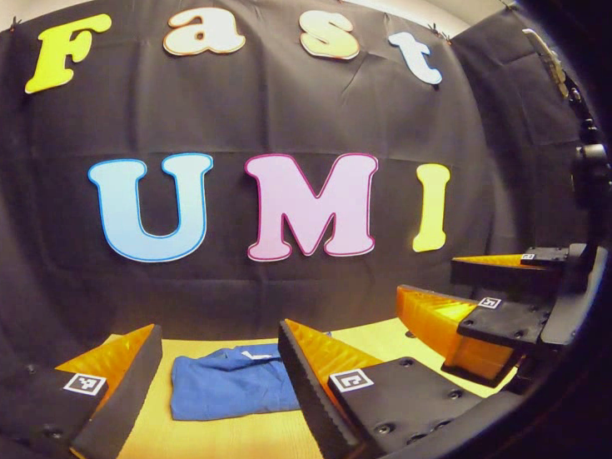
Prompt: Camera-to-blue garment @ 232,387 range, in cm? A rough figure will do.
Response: Measured from the camera, the blue garment @ 232,387 is 47 centimetres away.

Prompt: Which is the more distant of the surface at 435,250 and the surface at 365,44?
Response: Of the surface at 435,250 and the surface at 365,44, the one sitting further away is the surface at 435,250.

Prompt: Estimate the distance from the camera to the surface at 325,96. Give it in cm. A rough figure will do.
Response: The distance between the lens and the surface at 325,96 is 58 centimetres.

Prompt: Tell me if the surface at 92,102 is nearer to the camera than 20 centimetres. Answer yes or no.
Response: No

